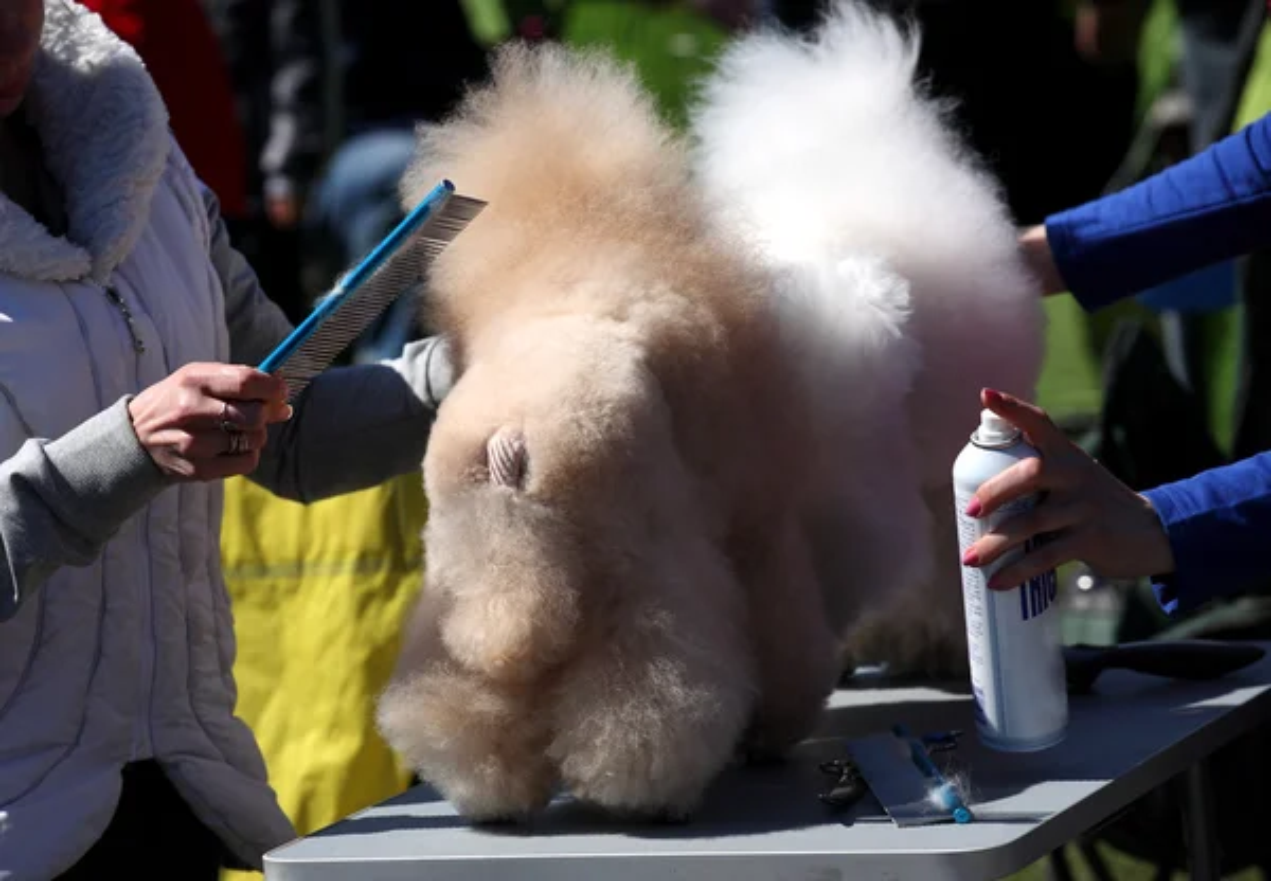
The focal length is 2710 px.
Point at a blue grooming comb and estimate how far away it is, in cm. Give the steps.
Position in the image: (371, 286)
Edge pixels: (280, 375), (464, 195)
Span in the image = √((464 - 280)² + (375 - 195)²) = 257 px
Actual span ≈ 16.6 cm
Depth = focal length × actual span / span in the image = 2710 × 16.6 / 257 = 175.0 cm
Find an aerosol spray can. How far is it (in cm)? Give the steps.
Position in the image: (1009, 615)
Edge pixels: (983, 411), (1026, 750)
Span in the image = √((1026 - 983)² + (750 - 411)²) = 342 px
Actual span ≈ 22.7 cm
Depth = focal length × actual span / span in the image = 2710 × 22.7 / 342 = 179.9 cm
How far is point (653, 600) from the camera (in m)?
1.754
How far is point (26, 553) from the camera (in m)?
1.733
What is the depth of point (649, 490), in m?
1.766
